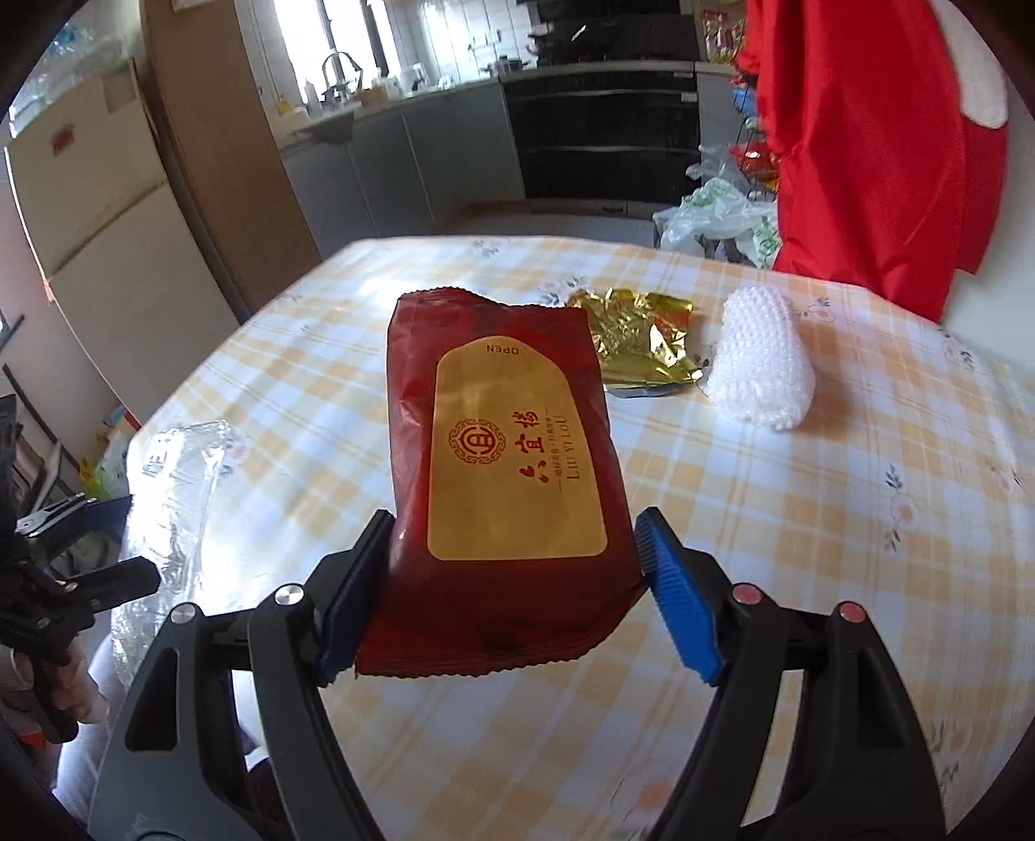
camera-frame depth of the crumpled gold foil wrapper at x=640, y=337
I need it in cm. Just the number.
29.1
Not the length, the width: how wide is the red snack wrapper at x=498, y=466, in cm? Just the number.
6.5
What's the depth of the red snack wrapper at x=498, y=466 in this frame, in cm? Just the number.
10.5
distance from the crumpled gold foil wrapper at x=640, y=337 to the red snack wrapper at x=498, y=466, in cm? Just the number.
22.2
